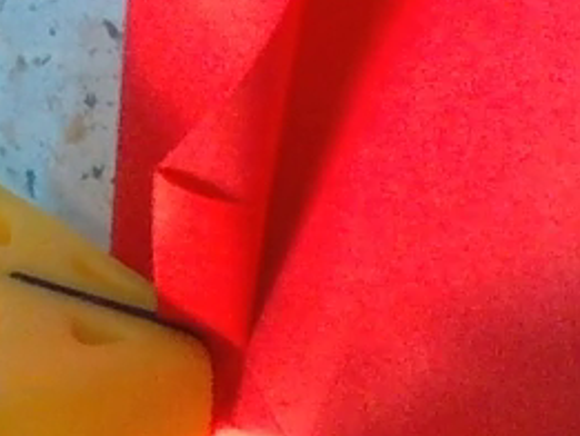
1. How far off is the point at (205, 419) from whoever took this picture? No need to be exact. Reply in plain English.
Approximately 9 centimetres.
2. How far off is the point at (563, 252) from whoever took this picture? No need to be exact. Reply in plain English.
Approximately 7 centimetres.
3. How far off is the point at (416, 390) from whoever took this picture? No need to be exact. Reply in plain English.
Approximately 8 centimetres.
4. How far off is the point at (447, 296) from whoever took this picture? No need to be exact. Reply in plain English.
Approximately 7 centimetres.
